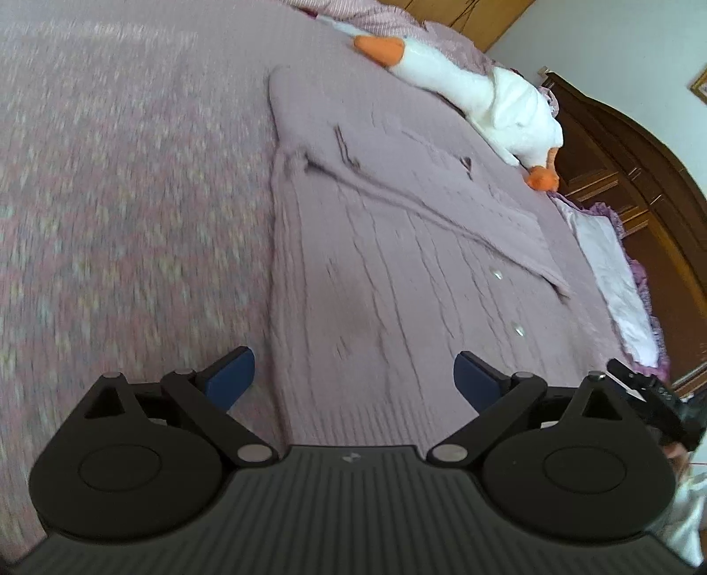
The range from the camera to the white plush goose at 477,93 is eighty-two centimetres.
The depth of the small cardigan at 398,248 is twenty-seven centimetres.
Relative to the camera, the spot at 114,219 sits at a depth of fourteen centimetres.
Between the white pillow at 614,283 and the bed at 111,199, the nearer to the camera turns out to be the bed.
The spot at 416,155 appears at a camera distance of forty-two centimetres.
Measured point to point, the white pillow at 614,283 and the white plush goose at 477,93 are seventy-four centimetres apart.
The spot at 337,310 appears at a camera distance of twenty centimetres.
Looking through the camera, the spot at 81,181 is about fourteen centimetres away.
